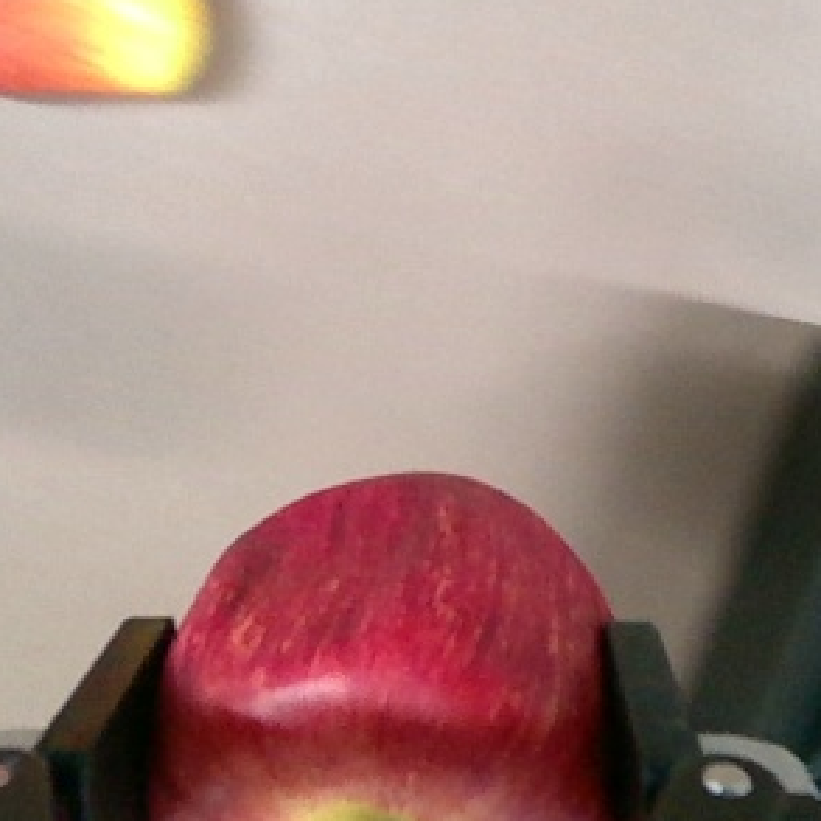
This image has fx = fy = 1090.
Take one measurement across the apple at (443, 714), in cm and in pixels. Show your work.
Real span ≈ 5.7 cm
Endpoints: (158, 714), (606, 714)
Span in pixels = 606 − 158 = 448 px
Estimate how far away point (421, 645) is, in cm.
13.0
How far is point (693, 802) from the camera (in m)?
0.110
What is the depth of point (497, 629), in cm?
13.4
